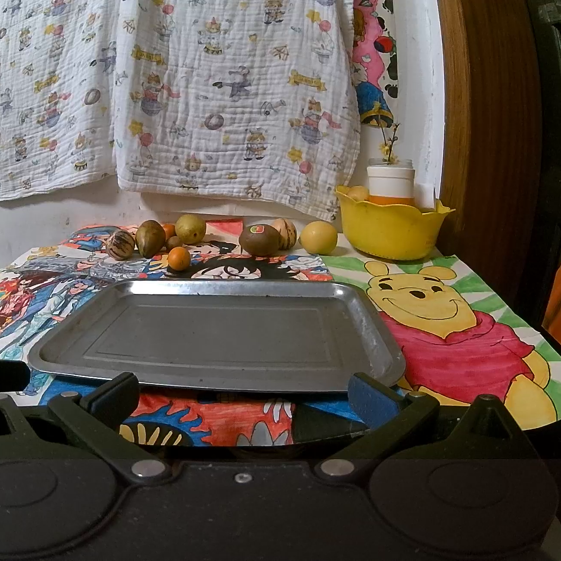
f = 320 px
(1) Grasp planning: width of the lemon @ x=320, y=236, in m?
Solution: For the lemon @ x=320, y=236, the width is 0.060 meters.
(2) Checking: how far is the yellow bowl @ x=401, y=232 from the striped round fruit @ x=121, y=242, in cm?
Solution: The 3D distance between the yellow bowl @ x=401, y=232 and the striped round fruit @ x=121, y=242 comes to 43.1 centimeters.
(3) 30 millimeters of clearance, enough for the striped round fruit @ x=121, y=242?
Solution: no
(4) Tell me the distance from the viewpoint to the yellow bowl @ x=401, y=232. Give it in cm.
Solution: The yellow bowl @ x=401, y=232 has a depth from the camera of 44.0 centimeters.
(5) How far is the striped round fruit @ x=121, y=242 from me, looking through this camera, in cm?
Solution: In camera coordinates, the striped round fruit @ x=121, y=242 has a depth of 47.3 centimeters.
